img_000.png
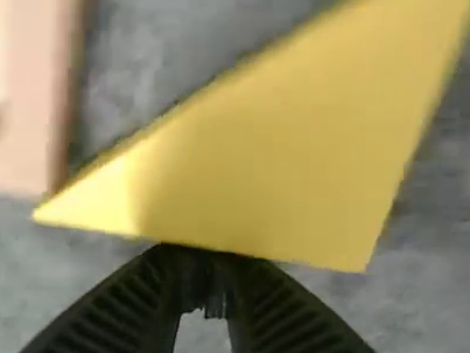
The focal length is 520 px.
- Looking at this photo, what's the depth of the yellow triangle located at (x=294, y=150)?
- 0.100 m
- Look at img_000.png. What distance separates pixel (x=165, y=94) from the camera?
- 0.103 m
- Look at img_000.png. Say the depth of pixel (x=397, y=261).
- 0.121 m
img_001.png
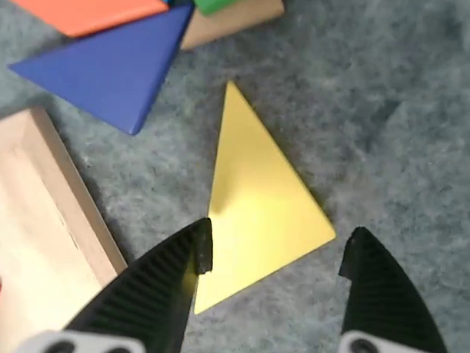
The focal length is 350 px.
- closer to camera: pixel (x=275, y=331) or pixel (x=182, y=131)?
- pixel (x=182, y=131)
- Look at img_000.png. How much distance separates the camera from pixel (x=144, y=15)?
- 0.095 m
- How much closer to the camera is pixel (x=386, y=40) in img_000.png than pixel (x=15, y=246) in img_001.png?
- 0.065 m
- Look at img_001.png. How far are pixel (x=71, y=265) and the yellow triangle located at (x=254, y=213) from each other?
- 0.085 m
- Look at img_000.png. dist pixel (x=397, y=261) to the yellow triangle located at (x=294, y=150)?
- 0.041 m
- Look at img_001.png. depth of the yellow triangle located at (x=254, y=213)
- 0.136 m
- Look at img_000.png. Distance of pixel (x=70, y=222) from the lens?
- 0.110 m
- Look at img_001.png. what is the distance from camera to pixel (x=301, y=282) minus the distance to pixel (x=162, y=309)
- 0.063 m
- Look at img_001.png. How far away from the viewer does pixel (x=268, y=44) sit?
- 0.118 m
